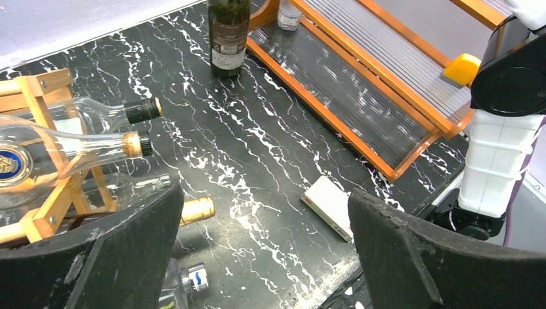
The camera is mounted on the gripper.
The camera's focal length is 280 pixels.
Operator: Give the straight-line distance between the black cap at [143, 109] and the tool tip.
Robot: 292 millimetres.
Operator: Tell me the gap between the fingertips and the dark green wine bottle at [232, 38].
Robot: roughly 448 millimetres
